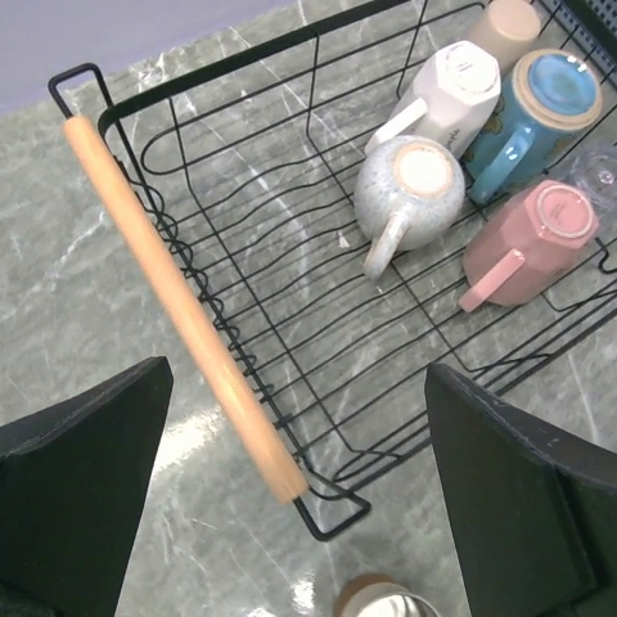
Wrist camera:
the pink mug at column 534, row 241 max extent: 133mm
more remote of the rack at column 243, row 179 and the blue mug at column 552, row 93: The rack
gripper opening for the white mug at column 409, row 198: 100mm
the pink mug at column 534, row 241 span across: 77mm
